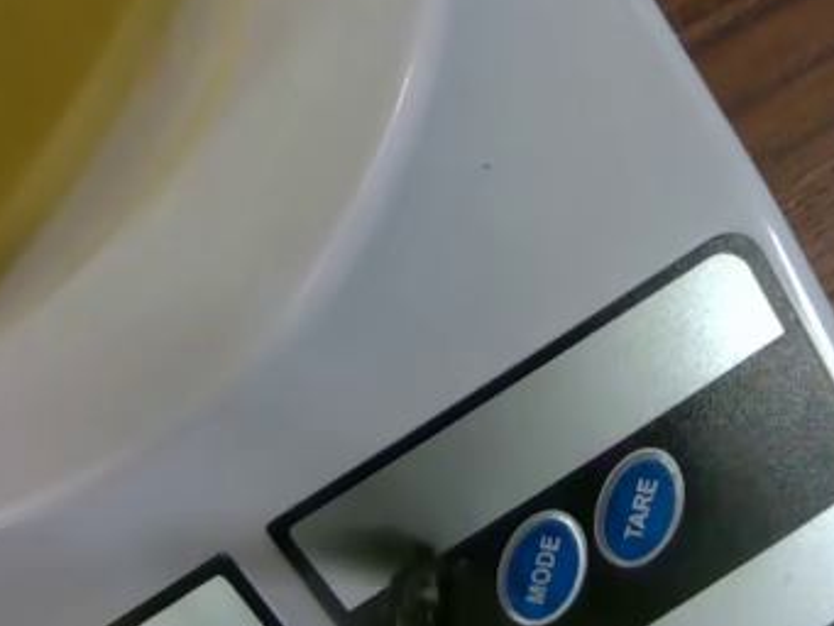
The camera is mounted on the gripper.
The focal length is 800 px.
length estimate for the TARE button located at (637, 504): 1.6 cm.
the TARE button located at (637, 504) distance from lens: 10.1 cm.
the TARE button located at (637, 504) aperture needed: 1.1 cm.
